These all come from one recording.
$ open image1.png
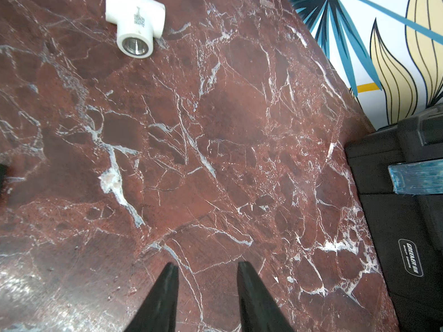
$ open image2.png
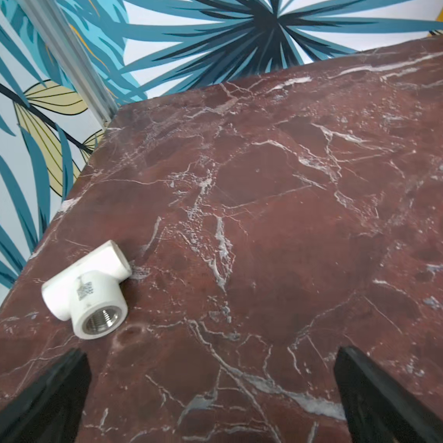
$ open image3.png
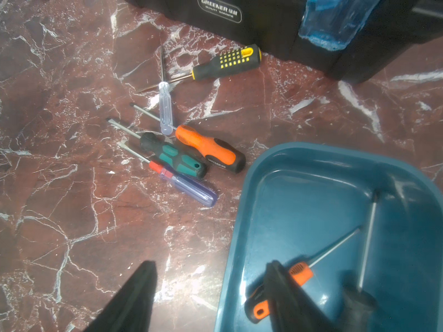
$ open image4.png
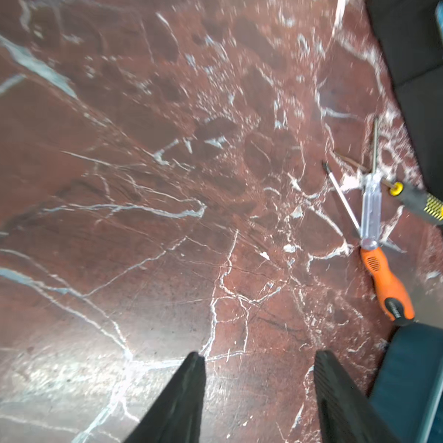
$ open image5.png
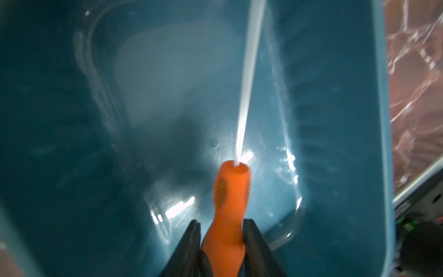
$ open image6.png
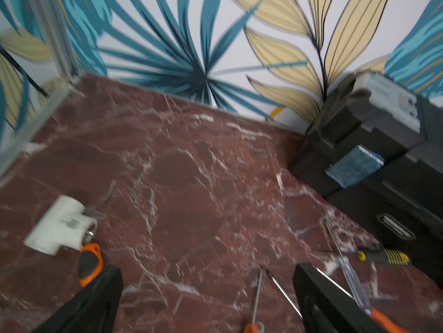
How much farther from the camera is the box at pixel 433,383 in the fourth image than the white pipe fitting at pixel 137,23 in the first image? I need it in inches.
1.7
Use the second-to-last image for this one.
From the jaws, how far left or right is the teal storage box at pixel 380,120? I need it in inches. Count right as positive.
3.2
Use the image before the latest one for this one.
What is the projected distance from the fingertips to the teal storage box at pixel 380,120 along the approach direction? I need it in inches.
0.5
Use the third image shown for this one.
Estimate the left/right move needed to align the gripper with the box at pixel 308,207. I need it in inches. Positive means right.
4.6
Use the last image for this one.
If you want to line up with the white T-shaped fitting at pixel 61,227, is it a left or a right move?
left
